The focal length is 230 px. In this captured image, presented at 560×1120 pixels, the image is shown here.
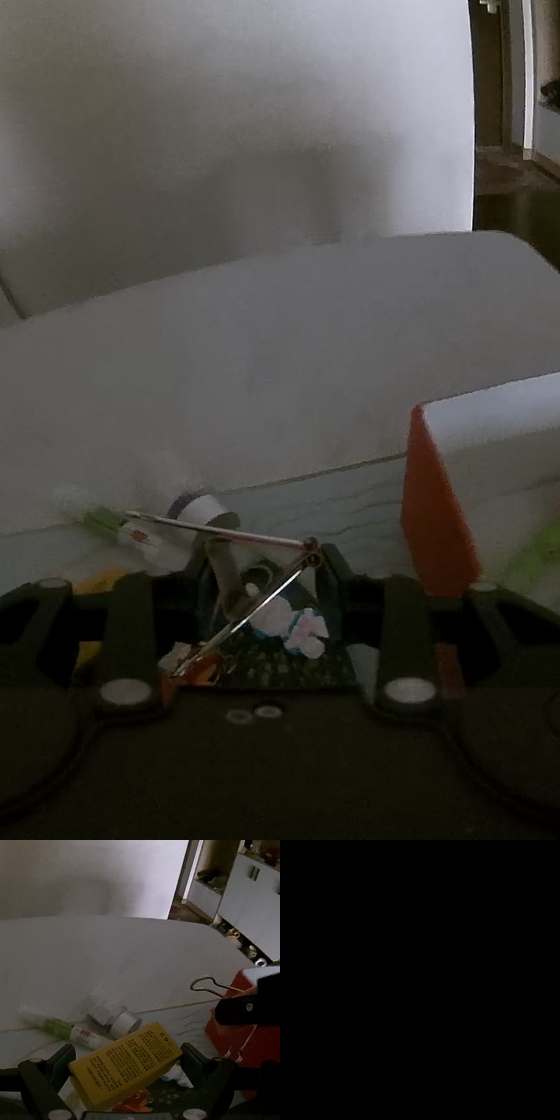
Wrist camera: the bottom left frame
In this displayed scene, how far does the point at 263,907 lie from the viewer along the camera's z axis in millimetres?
1919

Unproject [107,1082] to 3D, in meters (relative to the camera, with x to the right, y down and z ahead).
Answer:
(-0.018, 0.057, 0.117)

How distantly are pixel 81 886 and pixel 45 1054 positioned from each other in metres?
1.012

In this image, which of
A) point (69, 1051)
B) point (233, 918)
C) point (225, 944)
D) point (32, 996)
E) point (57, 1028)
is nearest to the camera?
point (69, 1051)

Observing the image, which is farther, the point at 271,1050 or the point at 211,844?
the point at 211,844

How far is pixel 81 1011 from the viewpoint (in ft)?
0.969

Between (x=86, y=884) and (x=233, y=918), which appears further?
(x=233, y=918)

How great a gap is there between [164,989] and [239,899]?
7.420 ft

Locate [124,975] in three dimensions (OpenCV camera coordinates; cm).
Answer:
(-2.6, -0.8, 37.4)

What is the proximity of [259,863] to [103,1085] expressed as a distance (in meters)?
2.449

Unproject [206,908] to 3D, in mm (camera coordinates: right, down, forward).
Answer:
(835, -897, 2711)

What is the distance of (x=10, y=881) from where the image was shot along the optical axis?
88.5 cm

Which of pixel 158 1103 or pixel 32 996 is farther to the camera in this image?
pixel 32 996

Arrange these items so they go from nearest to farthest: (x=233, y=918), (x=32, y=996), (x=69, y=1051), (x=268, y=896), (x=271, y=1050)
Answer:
(x=69, y=1051) → (x=271, y=1050) → (x=32, y=996) → (x=268, y=896) → (x=233, y=918)

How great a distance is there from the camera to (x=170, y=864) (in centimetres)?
115.5

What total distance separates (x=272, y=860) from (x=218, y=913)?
0.944 meters

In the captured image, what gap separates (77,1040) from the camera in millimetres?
245

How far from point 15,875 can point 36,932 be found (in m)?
0.712

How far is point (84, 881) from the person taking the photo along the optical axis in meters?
1.052

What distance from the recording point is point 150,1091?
9.00 inches

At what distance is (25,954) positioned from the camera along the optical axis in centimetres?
36.0

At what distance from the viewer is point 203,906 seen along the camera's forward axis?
2.760m

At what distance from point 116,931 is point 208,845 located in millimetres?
2787
